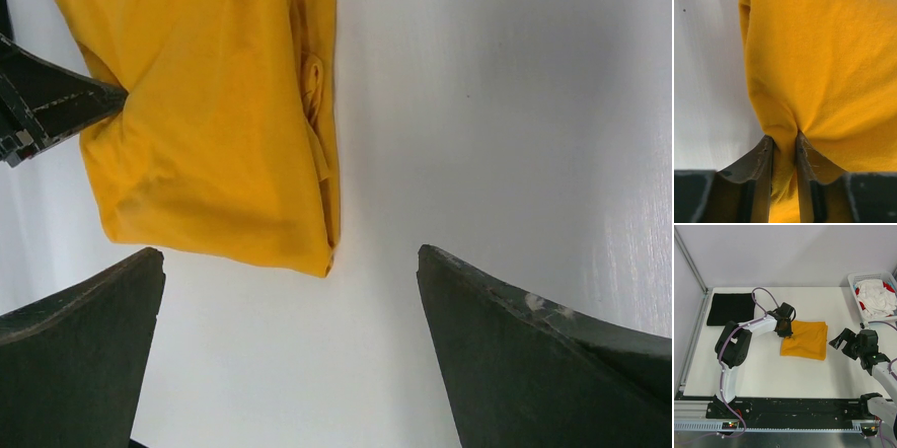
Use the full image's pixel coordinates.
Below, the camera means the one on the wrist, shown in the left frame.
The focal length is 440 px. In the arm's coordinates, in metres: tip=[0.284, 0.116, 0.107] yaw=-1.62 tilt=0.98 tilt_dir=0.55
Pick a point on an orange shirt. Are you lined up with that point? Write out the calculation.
Orange shirt: at (213, 114)
Where the gripper would land if lowered straight down: (409, 222)
Error right in the image ≈ -0.122 m
Error up in the image ≈ 0.059 m
Image right, in the arm's axes = (cos(yaw), sin(yaw)) = (cos(-1.62), sin(-1.62)) = (-0.049, -0.999)
Image up, in the arm's axes = (-sin(yaw), cos(yaw)) = (0.999, -0.049)
Move = error right × image right + error up × image up = -0.122 × (-0.049, -0.999) + 0.059 × (0.999, -0.049) = (0.065, 0.119) m
Goal = tip + move = (0.284, 0.116) + (0.065, 0.119) = (0.349, 0.235) m
Distance to move = √(0.065² + 0.119²) = 0.136 m
Lined up (within 0.02 m)? 0.136 ≥ 0.02, so no
